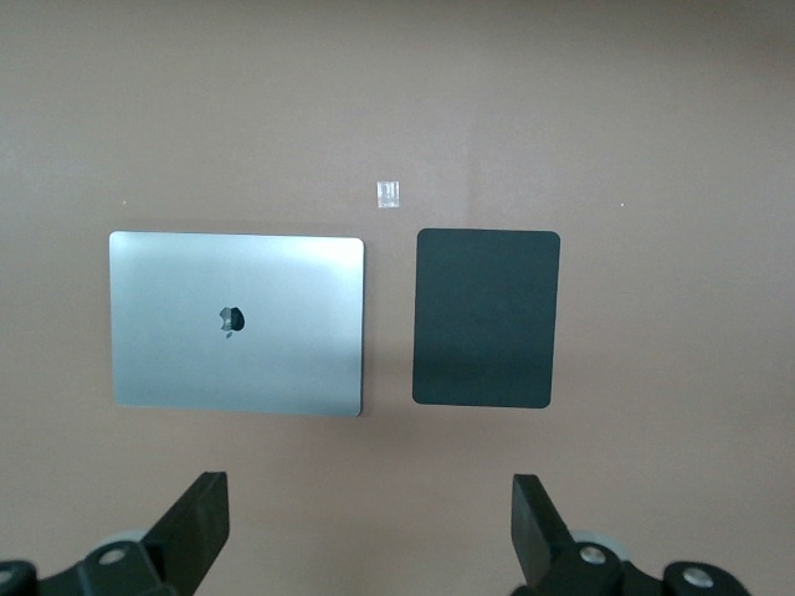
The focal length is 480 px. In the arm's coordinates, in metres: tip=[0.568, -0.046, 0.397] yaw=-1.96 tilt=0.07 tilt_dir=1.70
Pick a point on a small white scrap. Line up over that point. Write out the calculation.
Small white scrap: at (388, 189)
Spot straight below the gripper: (414, 314)
Gap right in the image ≈ -0.027 m
Gap up in the image ≈ 0.143 m
Image right, in the arm's axes = (cos(yaw), sin(yaw)) = (cos(-1.96), sin(-1.96)) = (-0.379, -0.925)
Image up, in the arm's axes = (-sin(yaw), cos(yaw)) = (0.925, -0.379)
Move = gap right * image right + gap up * image up = -0.027 * (-0.379, -0.925) + 0.143 * (0.925, -0.379) = (0.143, -0.029) m
Target = tip + move = (0.568, -0.046) + (0.143, -0.029) = (0.711, -0.075) m
Distance to move = sqrt(0.143^2 + (-0.029)^2) = 0.146 m
Lined up before moving (within 0.02 m)? 0.146 >= 0.02, so no
